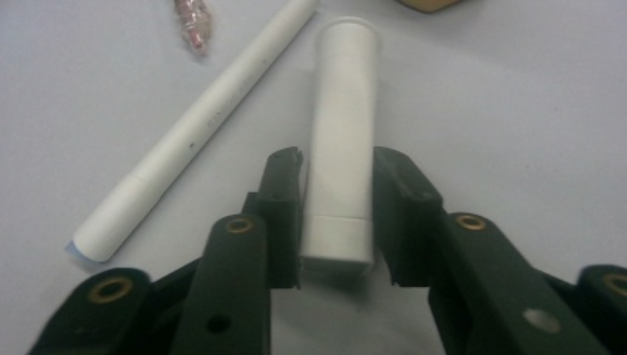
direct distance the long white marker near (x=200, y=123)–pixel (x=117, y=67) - 6.1 centimetres
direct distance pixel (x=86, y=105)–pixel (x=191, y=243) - 8.0 centimetres
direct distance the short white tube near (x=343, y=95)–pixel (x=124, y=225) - 8.0 centimetres
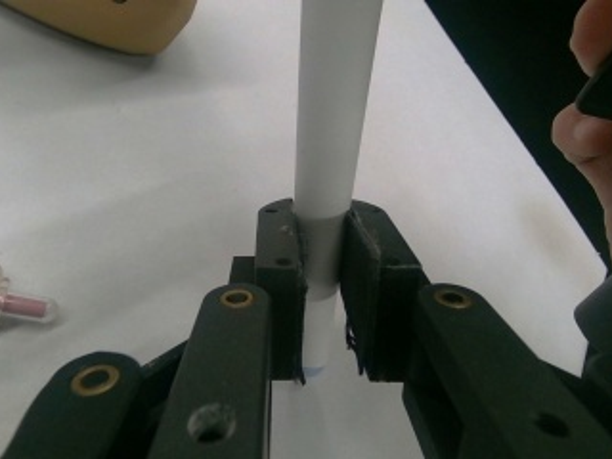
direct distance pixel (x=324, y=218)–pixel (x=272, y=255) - 2.2 centimetres
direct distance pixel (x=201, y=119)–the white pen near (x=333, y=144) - 9.6 centimetres
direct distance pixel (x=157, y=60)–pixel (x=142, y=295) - 9.9 centimetres
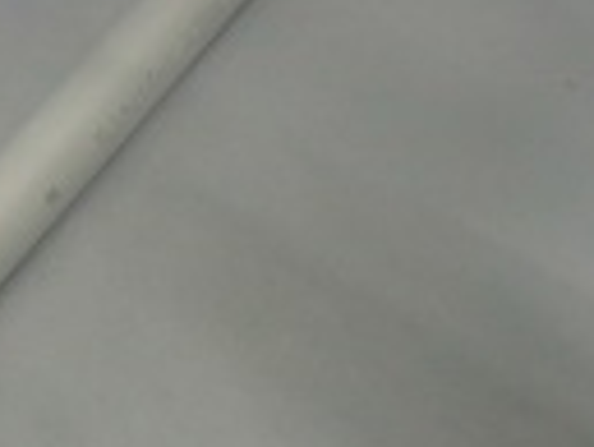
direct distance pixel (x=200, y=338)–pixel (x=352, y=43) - 5.0 centimetres
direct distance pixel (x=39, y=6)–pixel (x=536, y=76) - 7.9 centimetres
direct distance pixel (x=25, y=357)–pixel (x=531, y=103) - 7.8 centimetres
